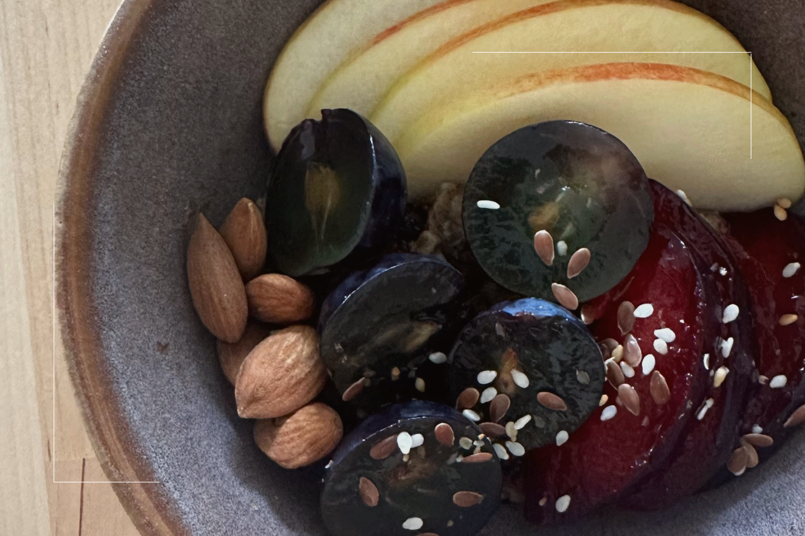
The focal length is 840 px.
**Question:** How far would I have to move to get from the whole almond near <216, 283> to the dark purple grape near <558, 206> in a straight line?
A: 0.036 m
B: 0.016 m
C: 0.055 m
D: 0.024 m
**Answer:** C: 0.055 m

**Question:** Set the gripper width for the dark purple grape near <558, 206>: how wide is it?
A: 0.060 m
B: 0.028 m
**Answer:** B: 0.028 m

**Question:** How long does the whole almond near <216, 283> measure from end to end?
A: 0.010 m
B: 0.040 m
C: 0.020 m
D: 0.005 m
**Answer:** C: 0.020 m

